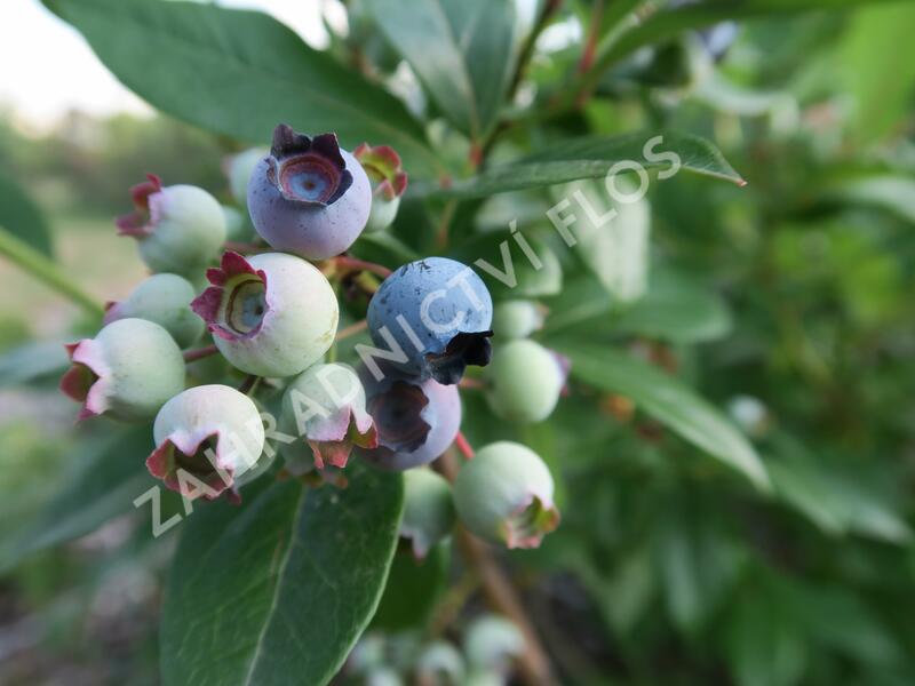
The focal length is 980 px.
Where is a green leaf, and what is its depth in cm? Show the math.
Pixel: (594, 164)
Edge pixels: (415, 184), (717, 150)
Size in pixels = √((717 − 415)² + (184 − 150)²) = 304 px
Physical size ≈ 3.4 cm
Depth = focal length × physical size ÷ size in pixels = 980 × 3.4 ÷ 304 = 11.0 cm
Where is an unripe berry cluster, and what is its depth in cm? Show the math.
Pixel: (299, 337)
Edge pixels: (120, 231), (549, 475)
Size in pixels = √((549 − 120)² + (475 − 231)²) = 494 px
Physical size ≈ 5.4 cm
Depth = focal length × physical size ÷ size in pixels = 980 × 5.4 ÷ 494 = 10.7 cm
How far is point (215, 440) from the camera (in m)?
0.10
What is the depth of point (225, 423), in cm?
10.0
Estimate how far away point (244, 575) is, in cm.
12.5
